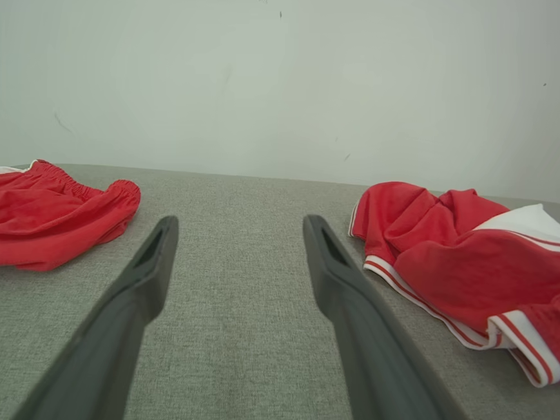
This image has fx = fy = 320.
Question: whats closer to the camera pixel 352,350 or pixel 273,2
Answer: pixel 352,350

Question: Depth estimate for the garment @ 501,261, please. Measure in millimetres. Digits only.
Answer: 231

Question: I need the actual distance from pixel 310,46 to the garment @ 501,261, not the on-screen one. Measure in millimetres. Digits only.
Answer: 463

